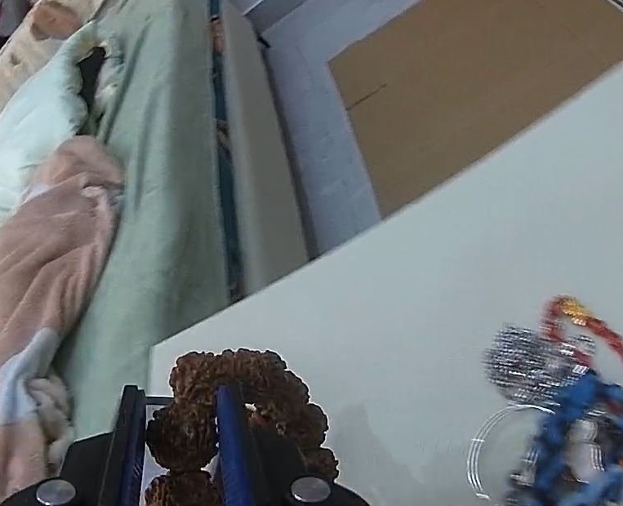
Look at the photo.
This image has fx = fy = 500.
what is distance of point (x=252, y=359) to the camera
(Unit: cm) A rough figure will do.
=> It's 14 cm away.
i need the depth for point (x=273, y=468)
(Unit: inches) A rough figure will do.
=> 3 in from the camera.
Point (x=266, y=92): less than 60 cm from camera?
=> nope
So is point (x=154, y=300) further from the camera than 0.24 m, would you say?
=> yep
